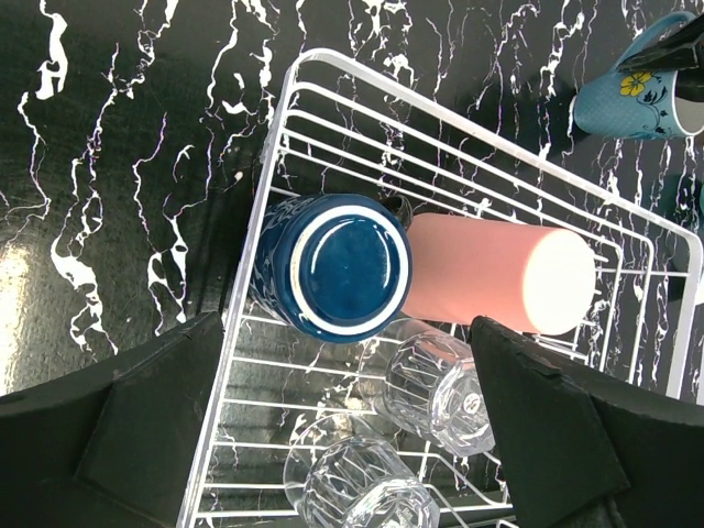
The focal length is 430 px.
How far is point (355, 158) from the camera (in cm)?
35.0
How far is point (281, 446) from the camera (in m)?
0.328
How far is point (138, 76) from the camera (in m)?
0.276
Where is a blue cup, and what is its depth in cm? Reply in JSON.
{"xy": [331, 274], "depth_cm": 22.9}
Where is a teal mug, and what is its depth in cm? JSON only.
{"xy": [619, 105], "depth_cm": 41.5}
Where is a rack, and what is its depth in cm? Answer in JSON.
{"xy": [350, 131], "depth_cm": 34.5}
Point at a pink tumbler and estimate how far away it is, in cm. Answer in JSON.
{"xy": [521, 275], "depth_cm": 22.9}
